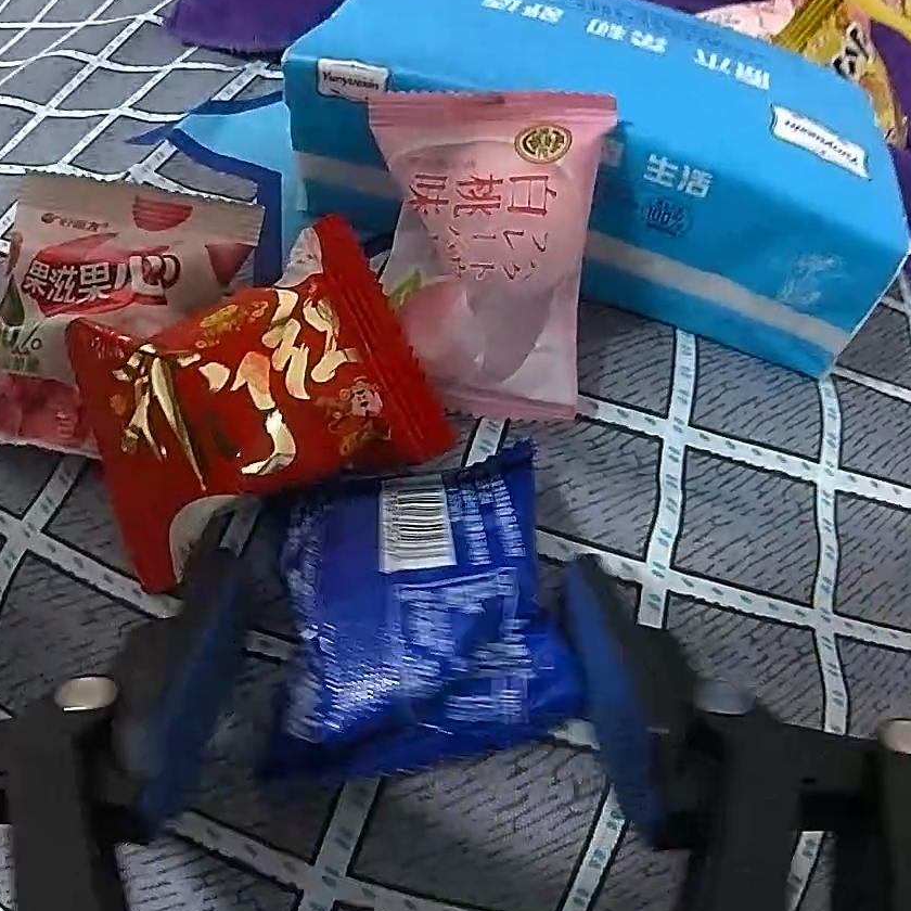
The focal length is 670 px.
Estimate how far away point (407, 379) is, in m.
0.133
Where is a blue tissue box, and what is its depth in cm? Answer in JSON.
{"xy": [618, 150], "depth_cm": 13.1}
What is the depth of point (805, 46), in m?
0.199
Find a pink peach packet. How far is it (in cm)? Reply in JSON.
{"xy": [490, 244], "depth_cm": 13.0}
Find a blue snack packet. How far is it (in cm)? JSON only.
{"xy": [414, 634], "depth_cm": 10.3}
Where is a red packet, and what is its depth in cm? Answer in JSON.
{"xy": [262, 407], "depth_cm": 11.9}
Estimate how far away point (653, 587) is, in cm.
12.5
